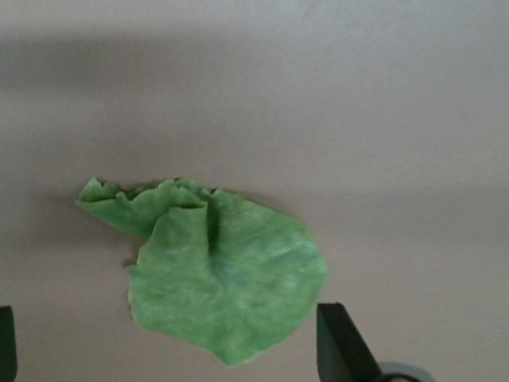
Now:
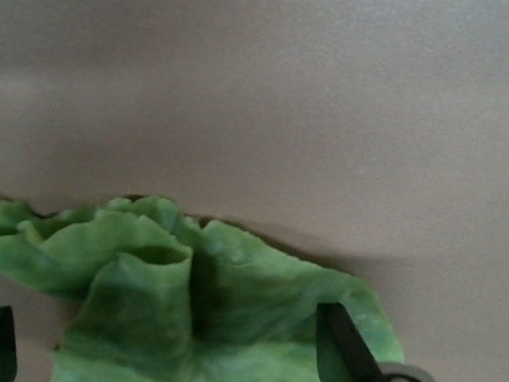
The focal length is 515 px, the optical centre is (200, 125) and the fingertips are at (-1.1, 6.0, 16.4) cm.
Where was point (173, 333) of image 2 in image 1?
[198, 252]
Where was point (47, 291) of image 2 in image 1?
[130, 231]
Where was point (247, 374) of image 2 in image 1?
[239, 278]
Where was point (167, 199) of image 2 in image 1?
[193, 179]
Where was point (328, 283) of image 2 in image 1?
[281, 221]
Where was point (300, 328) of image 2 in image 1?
[267, 250]
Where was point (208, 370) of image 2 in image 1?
[218, 274]
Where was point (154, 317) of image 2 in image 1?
[188, 244]
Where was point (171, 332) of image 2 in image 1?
[197, 252]
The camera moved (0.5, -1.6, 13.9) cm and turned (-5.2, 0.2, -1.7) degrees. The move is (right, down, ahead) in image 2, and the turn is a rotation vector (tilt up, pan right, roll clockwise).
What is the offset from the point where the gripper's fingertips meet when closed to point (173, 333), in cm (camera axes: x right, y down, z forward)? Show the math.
In image 1: (198, 252)
Lens distortion: small
Corrected for the turn = (198, 252) rotated by (5.2, -0.2, 1.7) degrees = (193, 203)
Parallax in y = 203 - 333 = -130 px
Pixels from centre = 203 - 125 = 78 px
Depth = (focal length × move down - pixels from centre × move ahead) / parallax = (515 × (-1.6) - 78 × 13.9) / (-130) = (-824 - 1084.2) / (-130) = -1908.2 / (-130) = 14.7 cm
Right of the camera = (x - centre x) × depth / focal length = (173 - 200) × 14.7 / 515 = -0.8 cm
Down from the camera = (y - centre y) × depth / focal length = (333 - 125) × 14.7 / 515 = 5.9 cm
From the fingertips = (right, down, depth) - fingertips = (-0.8, 5.9, 14.7) - (-1.1, 6.0, 16.4) = (0.3, -0.1, -1.7) cm
Between the fingers? yes
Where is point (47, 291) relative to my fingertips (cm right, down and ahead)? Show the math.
In image 1: (130, 231)
Lens distortion: small
Corrected for the turn = (130, 231) rotated by (5.2, -0.2, 1.7) degrees = (127, 181)
Parallax in y = 181 - 291 = -110 px
Pixels from centre = 181 - 125 = 56 px
Depth = (focal length × move down - pixels from centre × move ahead) / parallax = (515 × (-1.6) - 56 × 13.9) / (-110) = (-824 - 778.4) / (-110) = -1602.4 / (-110) = 14.6 cm
Right of the camera = (x - centre x) × depth / focal length = (47 - 200) × 14.6 / 515 = -4.3 cm
Down from the camera = (y - centre y) × depth / focal length = (291 - 125) × 14.6 / 515 = 4.7 cm
From the fingertips = (right, down, depth) - fingertips = (-4.3, 4.7, 14.6) - (-1.1, 6.0, 16.4) = (-3.2, -1.3, -1.8) cm
Between the fingers? maybe
